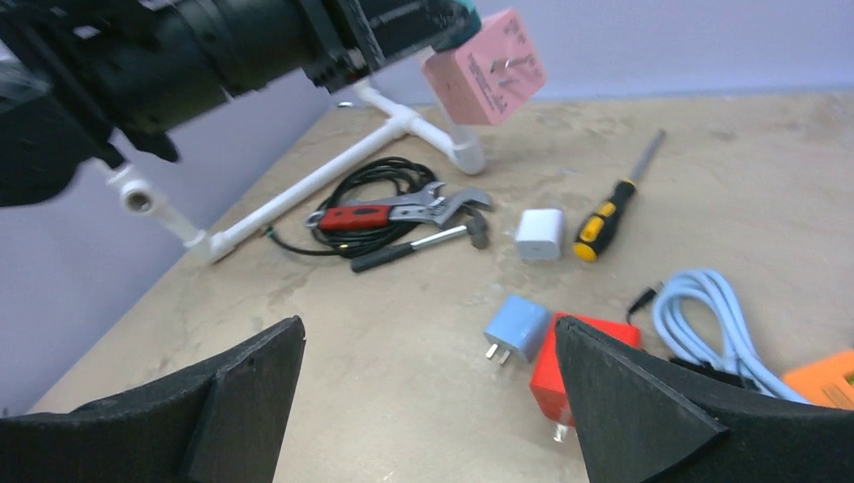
First claim: the red cube socket seen at (547, 381) is nearer the camera than the white charger seen at (538, 233). Second claim: the white charger seen at (538, 233) is nearer the camera than the red cube socket seen at (547, 381). Which is false, the second claim or the first claim? Return JSON. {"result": "the second claim"}
From the camera's view, which way should the gripper move to get away from the blue charger seen at (517, 329): right or left? Return JSON. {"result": "left"}
